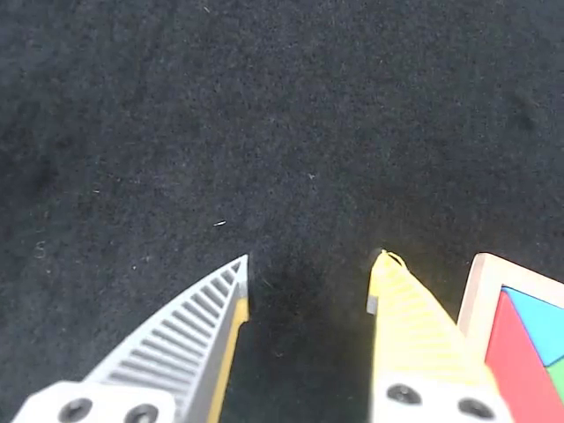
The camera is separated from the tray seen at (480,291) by 16.4 centimetres.
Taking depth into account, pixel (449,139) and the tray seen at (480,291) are 6.7 centimetres apart.
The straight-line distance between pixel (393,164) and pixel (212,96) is 8.2 centimetres.
